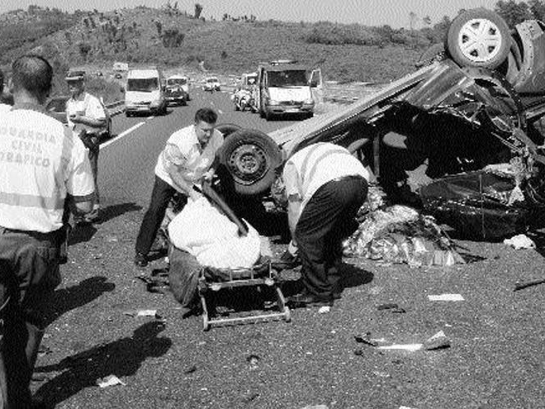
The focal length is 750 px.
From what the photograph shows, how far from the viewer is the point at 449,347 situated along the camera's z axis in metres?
5.06

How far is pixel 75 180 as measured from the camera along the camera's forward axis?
3.78m

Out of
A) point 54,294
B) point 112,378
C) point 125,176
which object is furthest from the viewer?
point 125,176

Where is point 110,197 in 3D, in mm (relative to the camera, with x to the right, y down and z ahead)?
(-2467, -113, 11477)

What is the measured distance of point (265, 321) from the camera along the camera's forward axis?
567cm

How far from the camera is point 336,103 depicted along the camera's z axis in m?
31.2

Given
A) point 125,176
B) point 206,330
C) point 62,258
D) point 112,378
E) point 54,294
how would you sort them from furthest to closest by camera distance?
point 125,176
point 54,294
point 206,330
point 112,378
point 62,258

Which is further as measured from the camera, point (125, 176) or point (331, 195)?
point (125, 176)

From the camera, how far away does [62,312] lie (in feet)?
19.6

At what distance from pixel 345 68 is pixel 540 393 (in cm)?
7584

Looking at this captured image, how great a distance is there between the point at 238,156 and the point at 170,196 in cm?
108

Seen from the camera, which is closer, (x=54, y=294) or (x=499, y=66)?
(x=54, y=294)

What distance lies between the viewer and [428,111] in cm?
820

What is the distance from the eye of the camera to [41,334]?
4011 millimetres

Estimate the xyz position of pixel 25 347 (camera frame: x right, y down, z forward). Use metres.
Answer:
(-1.28, 0.74, 3.93)

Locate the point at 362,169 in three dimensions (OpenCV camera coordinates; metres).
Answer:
(0.72, -0.28, 6.02)

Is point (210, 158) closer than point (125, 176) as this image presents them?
Yes

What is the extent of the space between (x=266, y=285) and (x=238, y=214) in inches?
98.6

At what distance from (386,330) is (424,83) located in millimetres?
3845

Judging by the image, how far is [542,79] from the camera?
8.73 metres

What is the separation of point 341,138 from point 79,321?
398 cm

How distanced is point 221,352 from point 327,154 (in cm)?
184

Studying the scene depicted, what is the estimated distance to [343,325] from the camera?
557 cm
